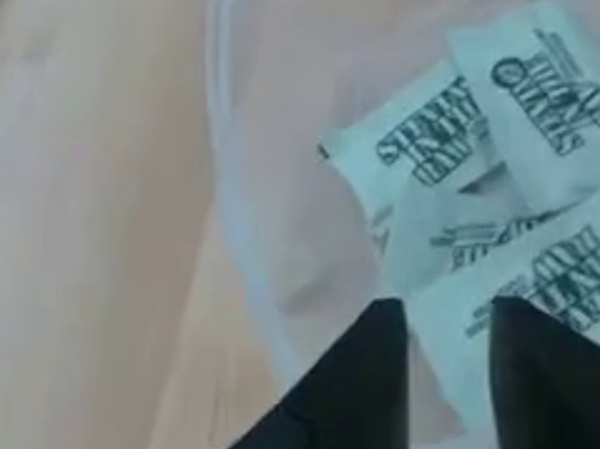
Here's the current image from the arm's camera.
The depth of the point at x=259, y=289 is 8.2in.
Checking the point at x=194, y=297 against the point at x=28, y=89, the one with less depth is the point at x=194, y=297.
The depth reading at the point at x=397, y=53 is 8.5in.
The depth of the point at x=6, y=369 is 9.5in.
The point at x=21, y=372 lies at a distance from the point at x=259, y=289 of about 3.1in.
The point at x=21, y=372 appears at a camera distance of 9.4in.
